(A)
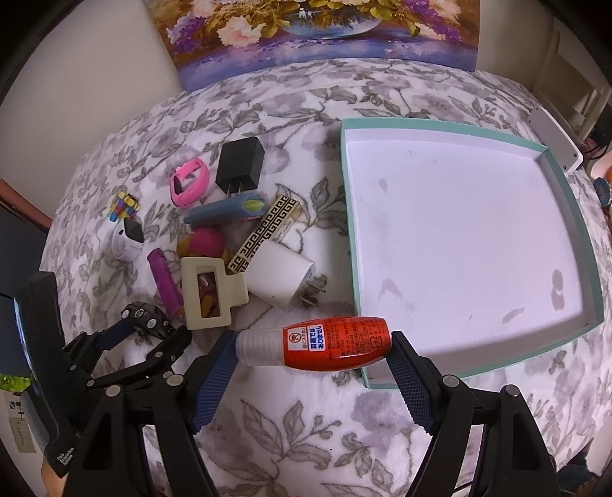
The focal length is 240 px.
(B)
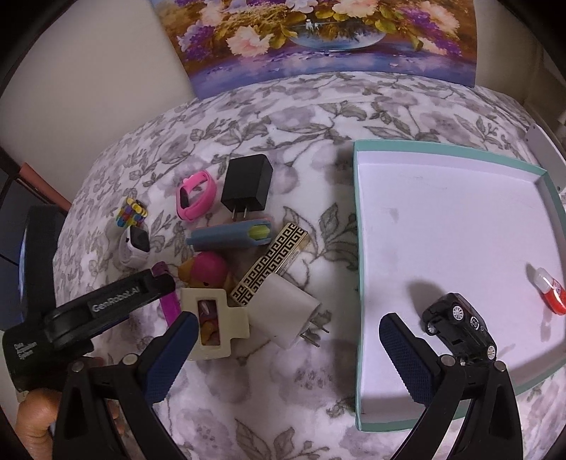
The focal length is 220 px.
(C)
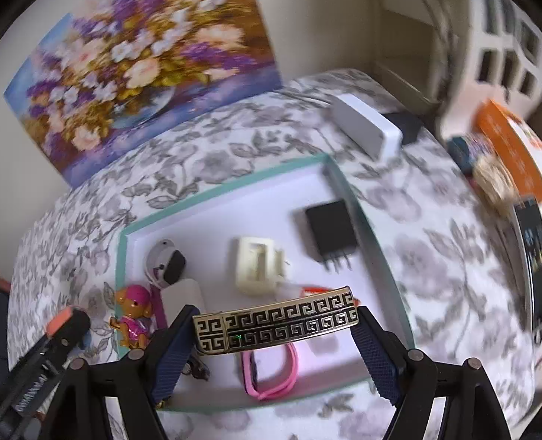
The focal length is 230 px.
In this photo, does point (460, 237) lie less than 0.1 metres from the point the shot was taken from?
no
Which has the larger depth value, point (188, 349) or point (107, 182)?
Point (107, 182) is the more distant one.
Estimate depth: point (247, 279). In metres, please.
It's roughly 0.197 metres from the lens.
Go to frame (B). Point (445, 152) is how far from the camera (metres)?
About 0.161 metres from the camera.
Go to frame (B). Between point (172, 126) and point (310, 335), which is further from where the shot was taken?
Probably point (172, 126).
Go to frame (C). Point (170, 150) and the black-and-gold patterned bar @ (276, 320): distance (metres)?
My estimate is 0.382 metres.
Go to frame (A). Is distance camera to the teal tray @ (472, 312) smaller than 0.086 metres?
no
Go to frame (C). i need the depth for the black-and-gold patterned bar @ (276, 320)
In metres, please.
Somewhere near 0.096 metres.
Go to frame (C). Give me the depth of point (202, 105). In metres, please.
About 0.409 metres.
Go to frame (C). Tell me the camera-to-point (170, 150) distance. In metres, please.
The depth is 0.379 metres.
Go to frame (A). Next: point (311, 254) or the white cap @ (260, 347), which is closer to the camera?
The white cap @ (260, 347) is nearer the lens.
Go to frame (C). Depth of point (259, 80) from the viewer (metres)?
The depth is 0.391 metres.
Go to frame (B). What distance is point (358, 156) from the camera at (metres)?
0.192 metres.
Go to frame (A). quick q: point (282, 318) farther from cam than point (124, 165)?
no
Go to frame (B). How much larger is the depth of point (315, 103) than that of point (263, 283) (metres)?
Just about 0.107 metres.
